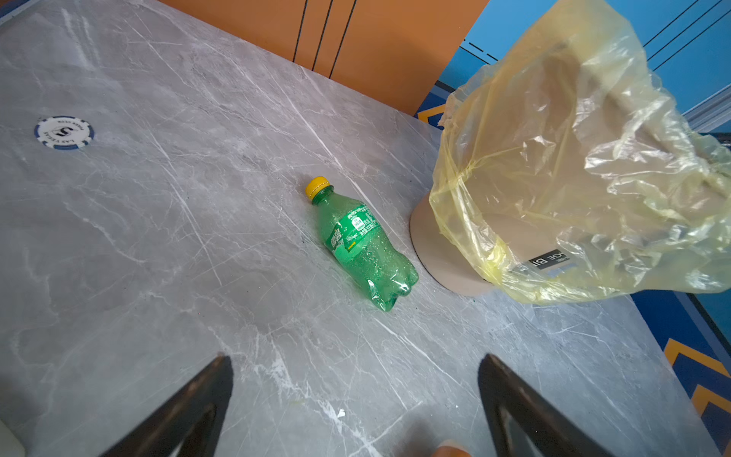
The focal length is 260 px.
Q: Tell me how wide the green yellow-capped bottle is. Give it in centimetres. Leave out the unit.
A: 5.9
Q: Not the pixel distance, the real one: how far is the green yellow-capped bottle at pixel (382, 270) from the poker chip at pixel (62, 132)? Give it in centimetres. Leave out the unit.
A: 33.8
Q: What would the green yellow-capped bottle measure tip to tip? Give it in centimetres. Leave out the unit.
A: 15.8
